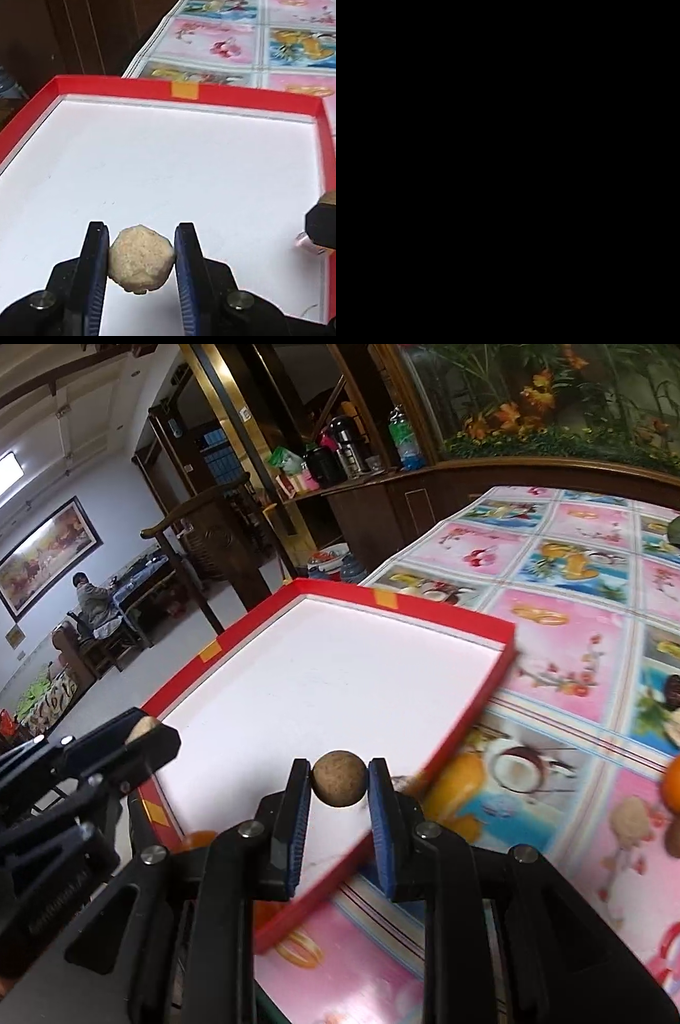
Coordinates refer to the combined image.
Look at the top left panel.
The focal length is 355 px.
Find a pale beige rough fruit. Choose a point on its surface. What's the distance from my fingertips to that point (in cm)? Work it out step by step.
Where the fingertips would meet: pixel (140, 233), depth: about 13.1 cm
Pale beige rough fruit: pixel (141, 260), depth: about 11.6 cm
Ahead = object depth - fingertip depth = 11.6 - 13.1 = -1.5 cm
Right of the fingertips: about 0.0 cm
Down from the fingertips: about 0.6 cm
Total distance = sqrt(ahead^2 + right^2 + down^2) = sqrt((-1.5)^2 + 0.0^2 + 0.6^2) = 1.6 cm
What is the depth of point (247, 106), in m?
0.305
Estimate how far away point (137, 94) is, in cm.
33.5
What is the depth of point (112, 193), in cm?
25.4
